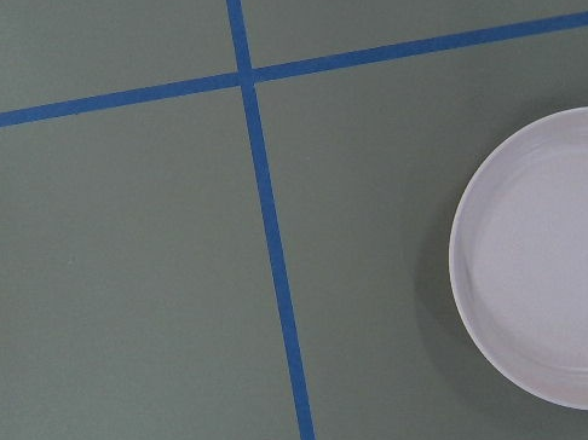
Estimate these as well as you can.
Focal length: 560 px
Input: What's the z-distance of pixel x=489, y=191 from the camera? Roughly is fine.
Output: 39 cm
Input: How far is pixel x=346, y=258 from where the picture was taken? Roughly is fine.
Output: 40 cm
Input: In the actual world, pixel x=238, y=370 is how far from pixel x=255, y=79? Roughly is fine.
Output: 21 cm
Input: How far back from the lens is pixel x=361, y=91? Roughly is fine.
Output: 40 cm
Input: How far would I have to move to get from pixel x=346, y=258 to pixel x=74, y=281 in a straight line? Roughly is fine.
Output: 19 cm
Input: Taking depth into account, what's the distance between pixel x=489, y=191 and pixel x=270, y=349? Roughly is fine.
Output: 19 cm
Input: In this picture, how far from the camera is pixel x=238, y=370? Roughly is fine.
Output: 40 cm
